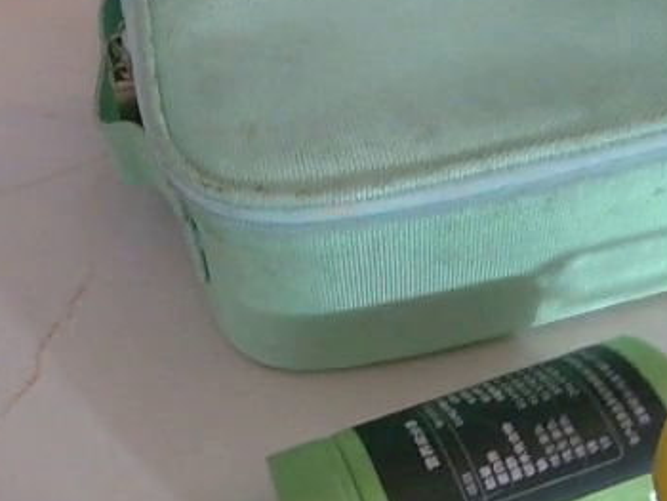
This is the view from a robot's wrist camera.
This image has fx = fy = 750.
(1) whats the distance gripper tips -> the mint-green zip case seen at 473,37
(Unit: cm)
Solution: 16.0
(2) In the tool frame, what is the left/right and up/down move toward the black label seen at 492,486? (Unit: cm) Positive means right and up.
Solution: [5.0, -6.9]
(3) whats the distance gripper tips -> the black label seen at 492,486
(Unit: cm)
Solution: 10.1
